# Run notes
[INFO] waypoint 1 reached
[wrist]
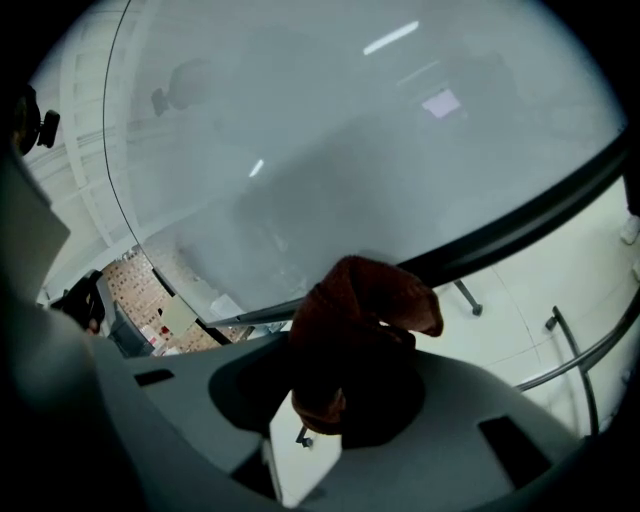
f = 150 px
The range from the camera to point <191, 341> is 174 cm.
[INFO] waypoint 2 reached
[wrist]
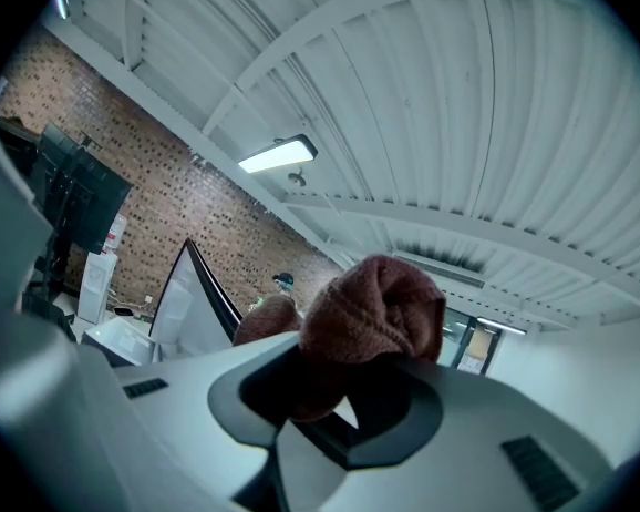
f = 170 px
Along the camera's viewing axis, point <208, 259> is 221 cm out.
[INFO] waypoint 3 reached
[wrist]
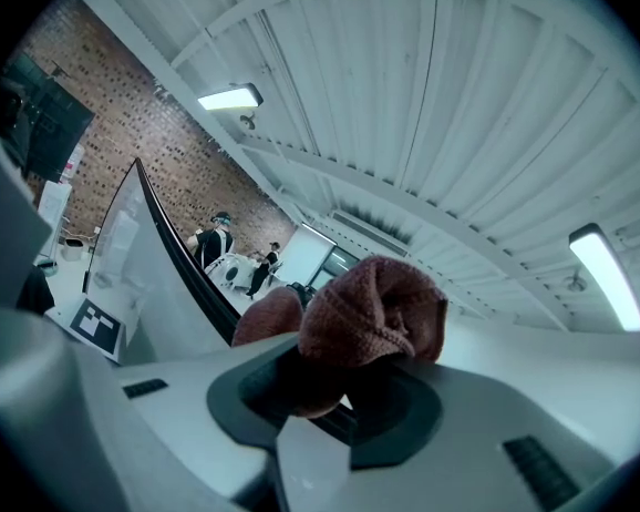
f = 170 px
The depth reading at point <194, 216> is 250 cm.
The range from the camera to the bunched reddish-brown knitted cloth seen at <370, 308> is 7 cm.
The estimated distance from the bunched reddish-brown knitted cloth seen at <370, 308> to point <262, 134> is 282 cm.
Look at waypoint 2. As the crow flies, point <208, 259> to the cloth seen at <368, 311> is 269 cm.
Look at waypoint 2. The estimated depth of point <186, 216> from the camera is 184 cm.
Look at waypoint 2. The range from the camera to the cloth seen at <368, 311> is 7 cm.
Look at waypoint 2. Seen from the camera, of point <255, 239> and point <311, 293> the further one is point <311, 293>.
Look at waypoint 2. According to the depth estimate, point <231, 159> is 202 cm from the camera.
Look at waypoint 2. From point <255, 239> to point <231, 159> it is 128 cm.
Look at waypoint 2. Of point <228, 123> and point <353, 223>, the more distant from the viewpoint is point <353, 223>.
